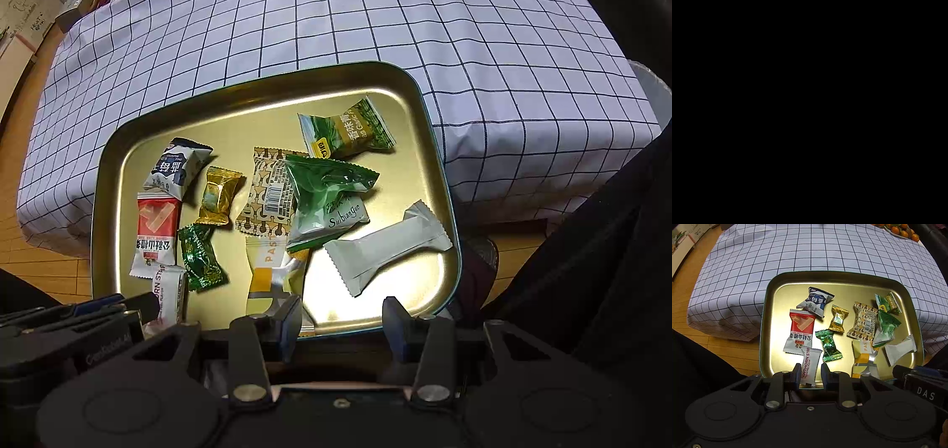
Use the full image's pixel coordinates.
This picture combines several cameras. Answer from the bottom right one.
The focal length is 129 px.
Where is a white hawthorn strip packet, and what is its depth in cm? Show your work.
Pixel: (810, 365)
Edges: (804, 384), (812, 348)
Size in pixels = sqrt((812 - 804)^2 + (384 - 348)^2) = 37 px
Physical size ≈ 6.2 cm
Distance from the camera = focal length * physical size / size in pixels = 129 * 6.2 / 37 = 21.6 cm
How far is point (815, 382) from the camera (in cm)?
20.8
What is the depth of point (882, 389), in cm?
7.1
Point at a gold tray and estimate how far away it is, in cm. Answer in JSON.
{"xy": [768, 327], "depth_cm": 22.9}
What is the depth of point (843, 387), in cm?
7.5
